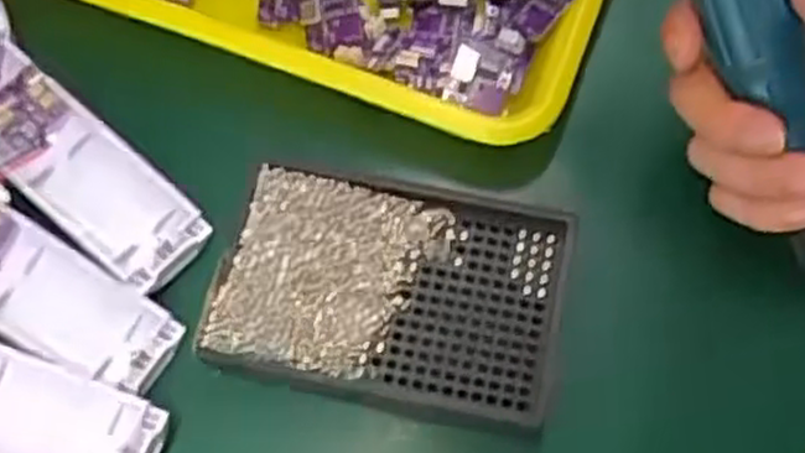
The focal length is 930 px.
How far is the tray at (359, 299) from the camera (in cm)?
37.2
